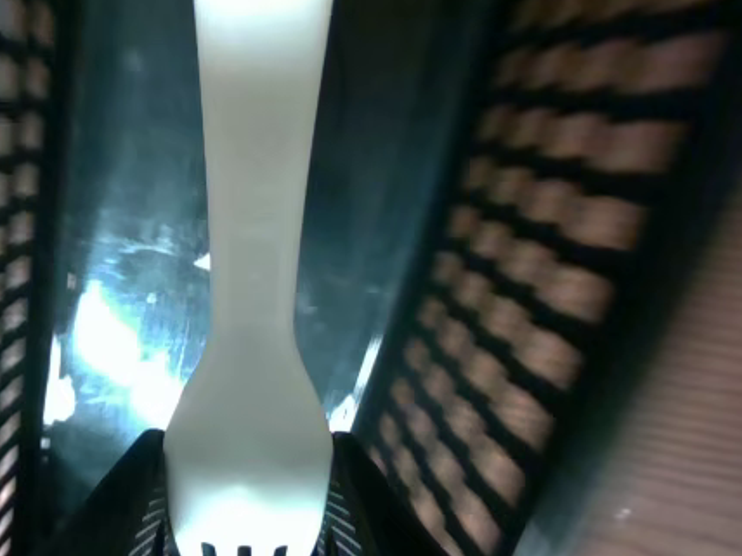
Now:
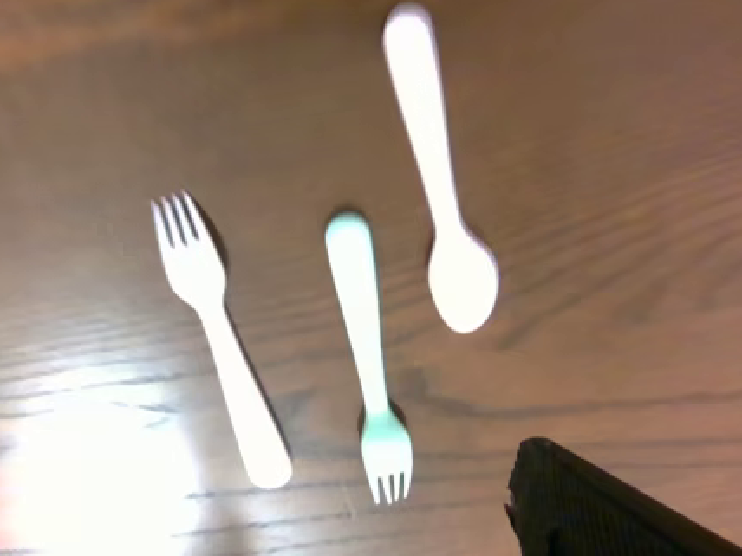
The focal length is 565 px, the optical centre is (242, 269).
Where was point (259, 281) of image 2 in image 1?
out of view
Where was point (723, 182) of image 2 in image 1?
out of view
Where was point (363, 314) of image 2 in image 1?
out of view
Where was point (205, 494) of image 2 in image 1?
out of view
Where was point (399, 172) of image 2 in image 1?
out of view
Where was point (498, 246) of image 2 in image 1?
out of view
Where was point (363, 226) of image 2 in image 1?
out of view
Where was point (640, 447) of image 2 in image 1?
out of view
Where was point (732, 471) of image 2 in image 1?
out of view
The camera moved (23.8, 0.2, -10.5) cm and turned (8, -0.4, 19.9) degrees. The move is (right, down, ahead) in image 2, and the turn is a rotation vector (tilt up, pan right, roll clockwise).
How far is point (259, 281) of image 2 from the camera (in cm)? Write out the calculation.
Same point in image 1: out of view, so can't triangulate
Depth by eye ≈ 28.1 cm
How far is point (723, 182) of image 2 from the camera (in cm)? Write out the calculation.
Same point in image 1: out of view, so can't triangulate
Depth by eye ≈ 28.3 cm
